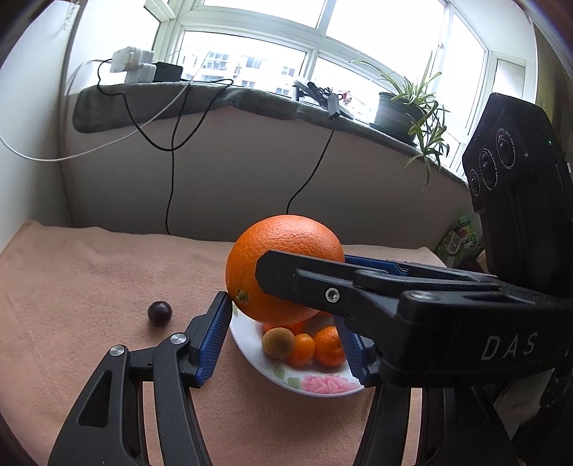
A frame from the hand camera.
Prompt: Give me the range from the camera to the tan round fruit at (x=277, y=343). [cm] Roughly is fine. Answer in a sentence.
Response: I'd estimate 15cm.

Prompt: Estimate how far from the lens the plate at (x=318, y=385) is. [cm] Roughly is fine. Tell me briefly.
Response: About 14cm from the camera.

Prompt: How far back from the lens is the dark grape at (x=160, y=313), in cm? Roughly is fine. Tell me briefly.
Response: Close to 16cm.

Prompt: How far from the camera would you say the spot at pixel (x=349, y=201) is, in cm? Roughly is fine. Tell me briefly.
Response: Roughly 47cm from the viewpoint.

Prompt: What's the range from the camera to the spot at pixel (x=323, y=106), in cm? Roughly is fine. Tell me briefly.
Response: 45cm.

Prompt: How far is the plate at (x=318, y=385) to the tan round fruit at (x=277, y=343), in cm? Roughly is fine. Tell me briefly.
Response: About 5cm, straight-line.

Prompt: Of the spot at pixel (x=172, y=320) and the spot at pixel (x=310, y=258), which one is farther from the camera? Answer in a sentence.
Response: It would be the spot at pixel (x=172, y=320).

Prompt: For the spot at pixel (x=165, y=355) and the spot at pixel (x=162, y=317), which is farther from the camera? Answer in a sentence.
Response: The spot at pixel (x=162, y=317) is more distant.

